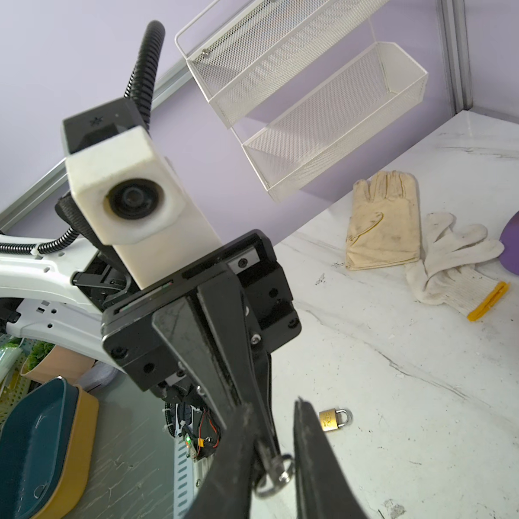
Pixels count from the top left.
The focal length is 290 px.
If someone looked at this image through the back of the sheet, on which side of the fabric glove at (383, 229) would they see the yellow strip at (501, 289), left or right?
Left.
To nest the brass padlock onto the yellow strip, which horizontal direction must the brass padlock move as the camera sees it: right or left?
Right.
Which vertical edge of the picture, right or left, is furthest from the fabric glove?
Left.
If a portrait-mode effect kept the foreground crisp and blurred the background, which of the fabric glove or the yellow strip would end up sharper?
The yellow strip.
